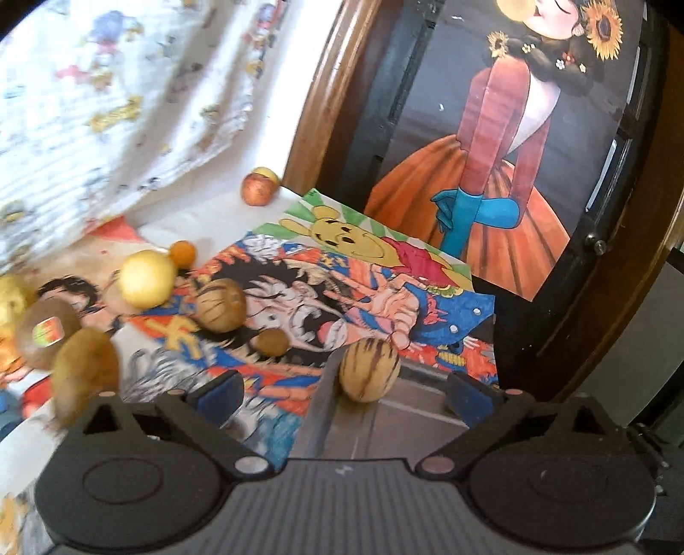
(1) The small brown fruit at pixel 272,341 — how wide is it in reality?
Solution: 1.1 inches
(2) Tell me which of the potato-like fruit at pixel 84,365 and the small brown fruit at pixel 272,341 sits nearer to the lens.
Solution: the potato-like fruit
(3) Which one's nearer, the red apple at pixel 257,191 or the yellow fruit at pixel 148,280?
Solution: the yellow fruit
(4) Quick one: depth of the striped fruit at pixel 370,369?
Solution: 9.3 inches
